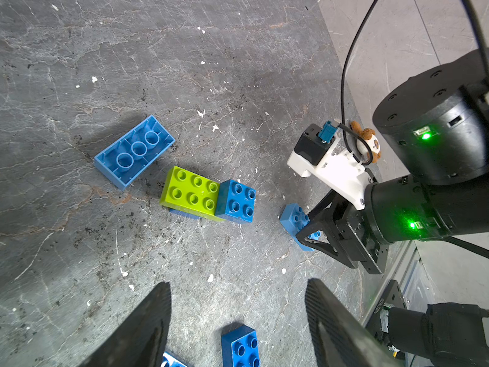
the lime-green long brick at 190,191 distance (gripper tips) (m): 0.11
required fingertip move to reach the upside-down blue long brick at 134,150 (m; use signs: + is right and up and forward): (-0.09, 0.02, 0.11)
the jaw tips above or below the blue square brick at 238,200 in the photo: below
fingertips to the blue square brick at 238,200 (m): 0.10
